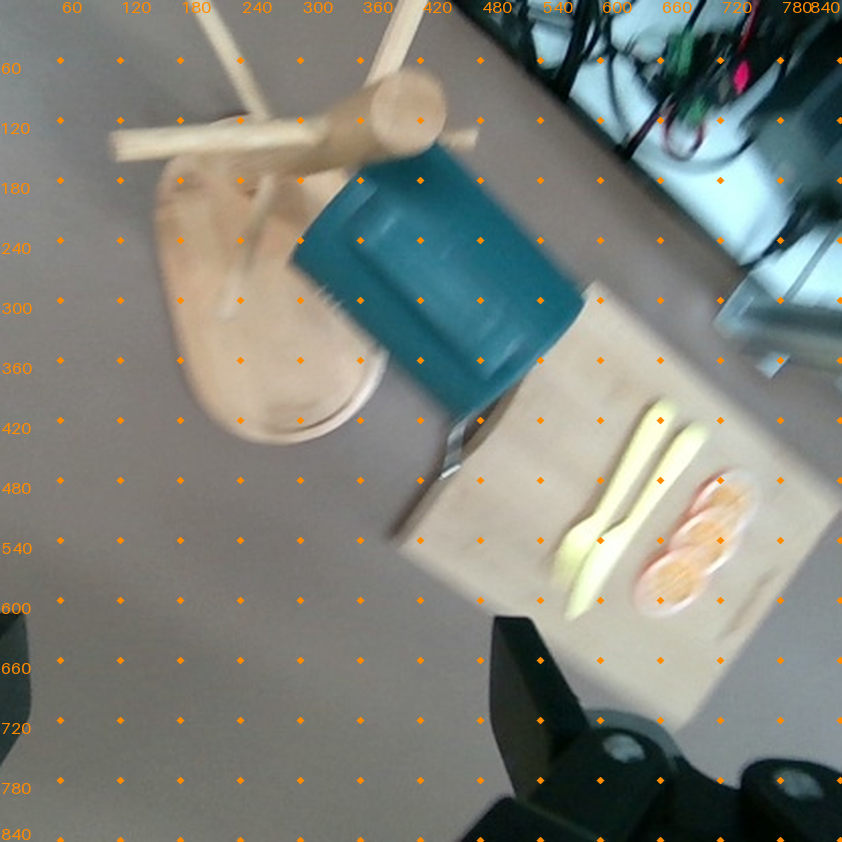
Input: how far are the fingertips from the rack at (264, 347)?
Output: Distance is 37.1 centimeters.
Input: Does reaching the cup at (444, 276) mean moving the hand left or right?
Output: Right, no doubt.
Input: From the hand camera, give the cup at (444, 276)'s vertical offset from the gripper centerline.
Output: Nudge it 8.3 centimeters up.
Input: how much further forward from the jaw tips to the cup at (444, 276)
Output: 12.9 centimeters more.
